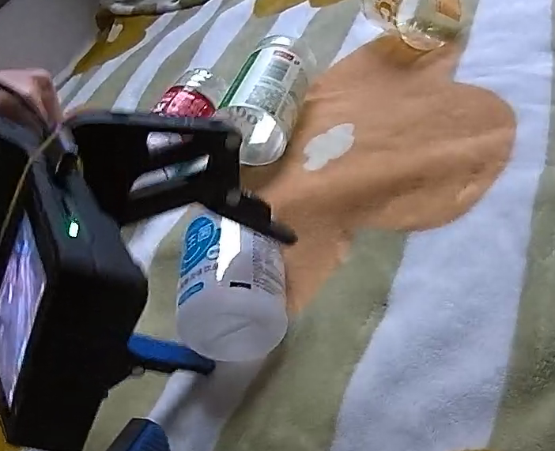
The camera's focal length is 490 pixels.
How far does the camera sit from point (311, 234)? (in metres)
approximately 0.290 metres
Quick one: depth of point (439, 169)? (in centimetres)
approximately 26.2 centimetres
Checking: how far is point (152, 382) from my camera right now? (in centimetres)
approximately 28.9 centimetres
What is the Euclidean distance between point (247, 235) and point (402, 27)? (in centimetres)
approximately 22.4 centimetres
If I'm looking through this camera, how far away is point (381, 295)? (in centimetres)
approximately 23.1 centimetres
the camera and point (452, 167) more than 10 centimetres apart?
yes
